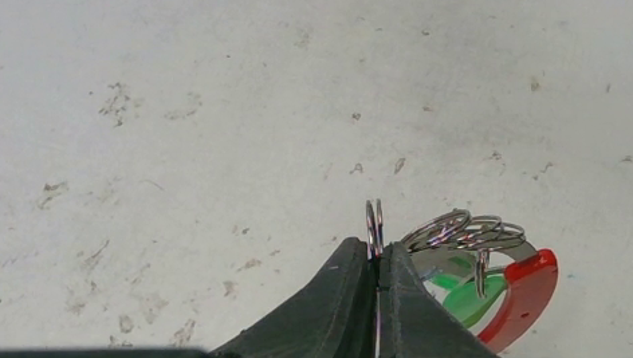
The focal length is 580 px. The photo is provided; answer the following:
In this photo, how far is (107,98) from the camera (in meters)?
0.402

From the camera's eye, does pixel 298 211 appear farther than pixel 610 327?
Yes

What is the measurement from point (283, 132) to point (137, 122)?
9.7 centimetres

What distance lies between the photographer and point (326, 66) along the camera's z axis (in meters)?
0.376

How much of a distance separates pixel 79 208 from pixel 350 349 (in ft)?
0.988

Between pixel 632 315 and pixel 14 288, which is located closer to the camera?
pixel 632 315

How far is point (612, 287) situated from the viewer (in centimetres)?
26.4

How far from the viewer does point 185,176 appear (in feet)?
1.163

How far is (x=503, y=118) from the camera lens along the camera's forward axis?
0.327 metres

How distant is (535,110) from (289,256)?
0.164 metres

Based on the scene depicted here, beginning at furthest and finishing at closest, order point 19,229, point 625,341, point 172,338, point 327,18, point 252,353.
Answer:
point 327,18
point 19,229
point 172,338
point 625,341
point 252,353

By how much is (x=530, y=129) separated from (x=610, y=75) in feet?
0.207

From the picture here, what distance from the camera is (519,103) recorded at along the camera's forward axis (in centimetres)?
33.0

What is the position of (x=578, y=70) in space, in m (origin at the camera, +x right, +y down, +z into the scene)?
(0.158, -0.066, 0.333)

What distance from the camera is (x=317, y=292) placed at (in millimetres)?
105

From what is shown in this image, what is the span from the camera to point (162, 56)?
0.412 meters

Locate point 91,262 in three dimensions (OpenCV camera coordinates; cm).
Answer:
(-12.2, 4.6, 33.7)

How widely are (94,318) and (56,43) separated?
0.220 m

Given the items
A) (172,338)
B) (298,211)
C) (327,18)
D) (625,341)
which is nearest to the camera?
(625,341)

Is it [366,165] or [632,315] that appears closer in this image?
[632,315]

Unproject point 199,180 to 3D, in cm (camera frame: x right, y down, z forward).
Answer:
(-6.7, 0.1, 35.1)

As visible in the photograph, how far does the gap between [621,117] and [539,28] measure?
0.270ft

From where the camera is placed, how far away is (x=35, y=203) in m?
0.368
